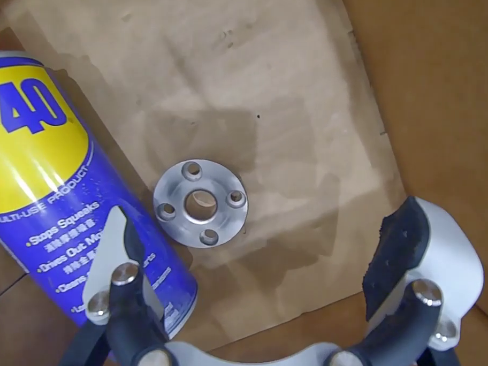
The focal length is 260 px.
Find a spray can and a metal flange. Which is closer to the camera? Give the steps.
Spray can: at (36, 178), depth ≈ 10.5 cm
Metal flange: at (200, 210), depth ≈ 15.5 cm
Comparison: 10.5 < 15.5
Closer to the camera: spray can
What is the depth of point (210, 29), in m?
0.138
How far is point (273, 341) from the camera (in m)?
0.202
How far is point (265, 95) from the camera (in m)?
0.151
